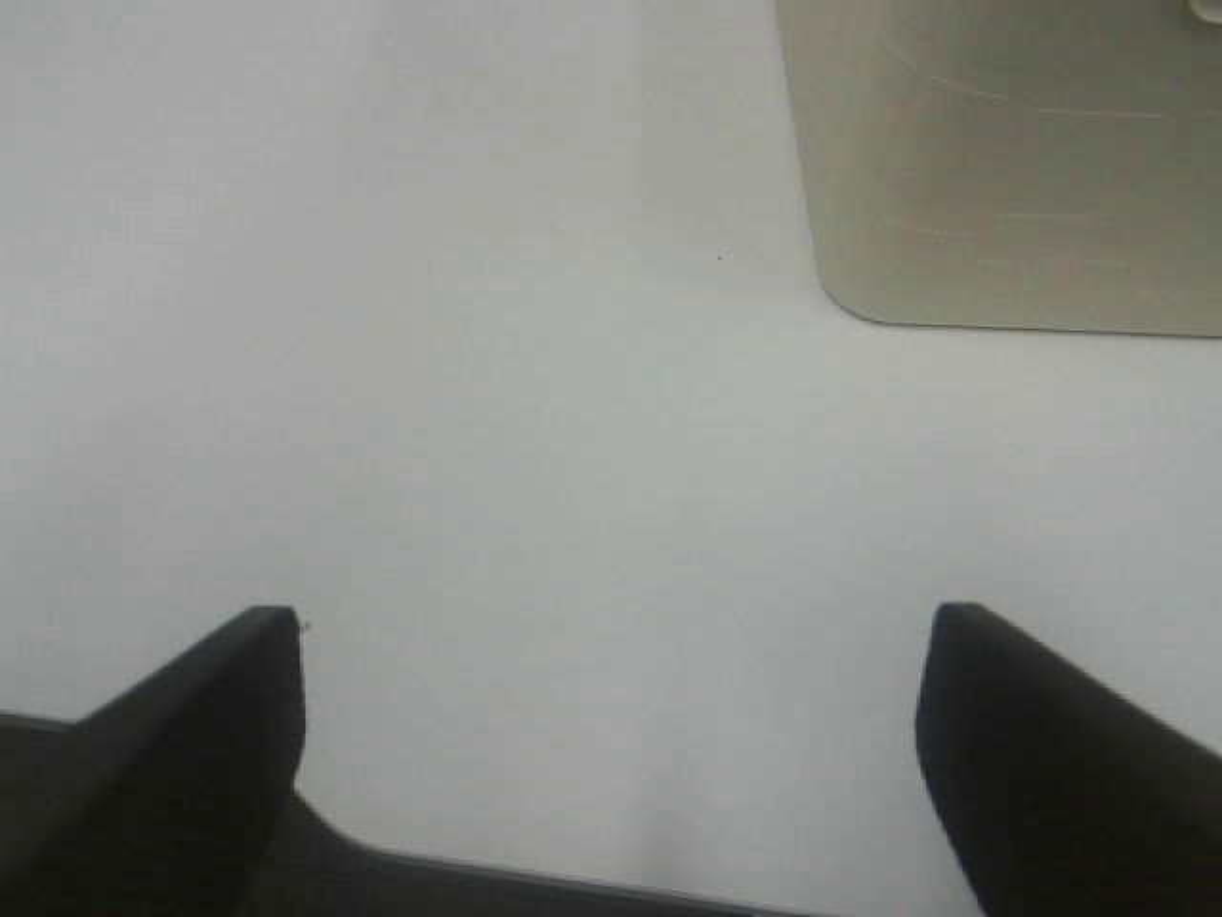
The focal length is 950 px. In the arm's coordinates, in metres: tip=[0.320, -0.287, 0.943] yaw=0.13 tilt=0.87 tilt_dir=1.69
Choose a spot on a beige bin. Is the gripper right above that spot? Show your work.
Beige bin: at (1012, 157)
Going straight down, the gripper lands at: (589, 844)
Offset right in the picture ≈ 0.134 m
Offset up in the picture ≈ 0.193 m
Picture right, in the arm's axes = (cos(yaw), sin(yaw)) = (cos(0.13), sin(0.13)) = (0.992, 0.130)
Picture up, in the arm's axes = (-sin(yaw), cos(yaw)) = (-0.130, 0.992)
Move = offset right × picture right + offset up × picture up = 0.134 × (0.992, 0.130) + 0.193 × (-0.130, 0.992) = (0.108, 0.209) m
New position = tip + move = (0.320, -0.287) + (0.108, 0.209) = (0.428, -0.078) m
Distance to move = √(0.108² + 0.209²) = 0.235 m
Lined up (within 0.02 m)? 0.235 ≥ 0.02, so no
